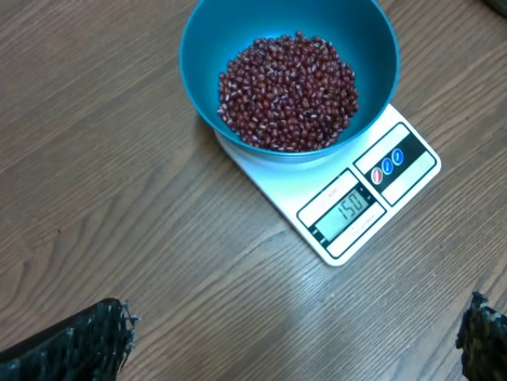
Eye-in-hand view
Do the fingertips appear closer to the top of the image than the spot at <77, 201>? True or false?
False.
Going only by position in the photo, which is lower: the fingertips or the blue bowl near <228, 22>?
The fingertips.
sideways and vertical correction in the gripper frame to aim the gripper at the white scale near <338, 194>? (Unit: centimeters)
3.7 cm right, 6.9 cm down.
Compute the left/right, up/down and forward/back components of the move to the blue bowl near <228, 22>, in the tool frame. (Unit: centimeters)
6.1 cm left, 7.4 cm up, 26.8 cm forward.
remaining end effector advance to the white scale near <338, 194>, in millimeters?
222 mm.
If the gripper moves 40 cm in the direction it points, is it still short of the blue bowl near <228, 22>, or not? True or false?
False.
